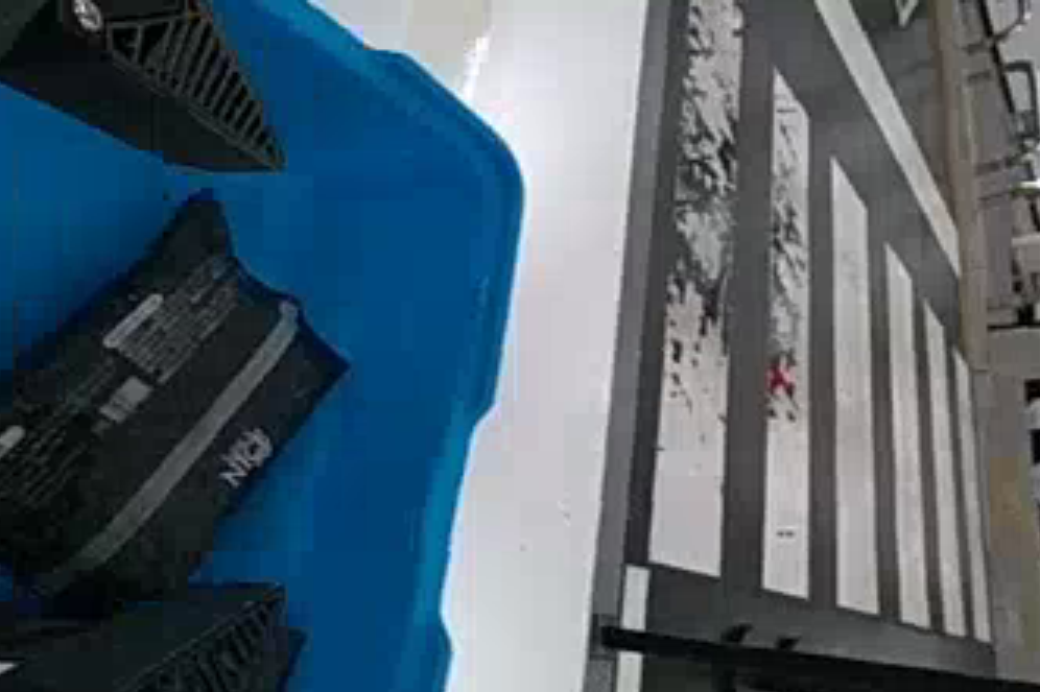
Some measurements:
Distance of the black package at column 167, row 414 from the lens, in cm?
22.3 centimetres.
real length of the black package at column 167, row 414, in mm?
121 millimetres.
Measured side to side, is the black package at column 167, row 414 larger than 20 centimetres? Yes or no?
No.
